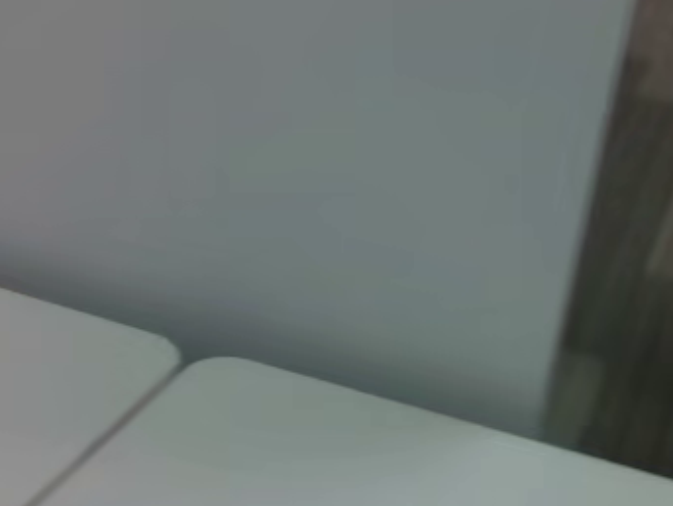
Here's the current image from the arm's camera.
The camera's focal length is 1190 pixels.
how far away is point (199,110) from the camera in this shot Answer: Around 67.0 cm.
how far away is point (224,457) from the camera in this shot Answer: Around 60.1 cm.
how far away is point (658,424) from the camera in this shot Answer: Around 193.0 cm.
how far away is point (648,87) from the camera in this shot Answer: Around 359.4 cm.
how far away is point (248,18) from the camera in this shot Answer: Around 63.9 cm.
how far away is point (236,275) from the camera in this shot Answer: Around 70.4 cm.
